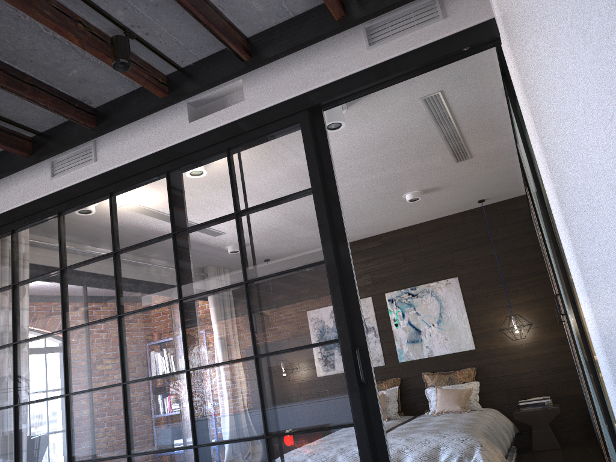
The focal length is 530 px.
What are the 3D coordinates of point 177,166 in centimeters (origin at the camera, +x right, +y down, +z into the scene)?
(-74, -38, 304)

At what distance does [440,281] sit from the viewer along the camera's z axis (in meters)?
6.49

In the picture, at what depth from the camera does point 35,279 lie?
11.1 feet

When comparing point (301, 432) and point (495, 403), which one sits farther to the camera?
point (495, 403)

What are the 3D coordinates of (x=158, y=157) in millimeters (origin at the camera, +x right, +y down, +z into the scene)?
(-868, -445, 3098)

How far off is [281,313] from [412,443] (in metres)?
2.51

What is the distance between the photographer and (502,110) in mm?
3987

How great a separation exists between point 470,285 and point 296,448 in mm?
4380

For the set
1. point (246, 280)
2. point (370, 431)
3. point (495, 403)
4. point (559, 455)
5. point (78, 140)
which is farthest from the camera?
point (495, 403)

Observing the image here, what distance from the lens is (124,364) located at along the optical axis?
2.96 m

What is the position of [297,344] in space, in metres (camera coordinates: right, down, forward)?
(-0.05, 0.53, 2.55)

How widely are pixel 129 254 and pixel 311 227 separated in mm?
1163

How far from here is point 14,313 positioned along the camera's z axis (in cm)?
339

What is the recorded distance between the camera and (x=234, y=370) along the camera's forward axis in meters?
2.66

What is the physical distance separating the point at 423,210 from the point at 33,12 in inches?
188

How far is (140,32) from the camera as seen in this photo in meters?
2.53

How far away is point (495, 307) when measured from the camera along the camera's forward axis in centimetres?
618

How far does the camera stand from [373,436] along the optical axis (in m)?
2.35

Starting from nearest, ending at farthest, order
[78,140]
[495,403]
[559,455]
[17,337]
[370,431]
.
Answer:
[370,431] → [78,140] → [17,337] → [559,455] → [495,403]

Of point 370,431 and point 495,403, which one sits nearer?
point 370,431

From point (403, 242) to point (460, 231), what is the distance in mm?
716

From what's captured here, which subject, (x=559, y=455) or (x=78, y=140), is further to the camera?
(x=559, y=455)

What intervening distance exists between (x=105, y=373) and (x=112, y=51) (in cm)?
174
